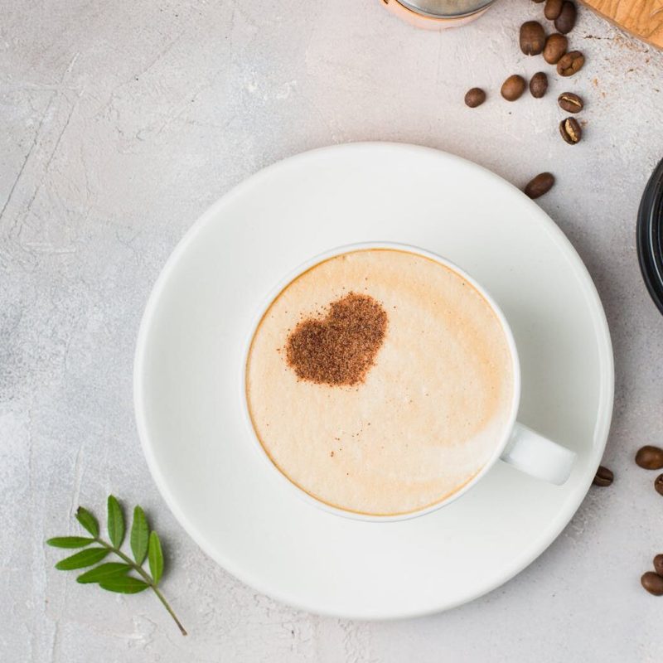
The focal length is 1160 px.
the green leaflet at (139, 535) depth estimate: 41.6 centimeters
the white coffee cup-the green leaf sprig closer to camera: the white coffee cup
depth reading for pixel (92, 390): 42.5 centimeters
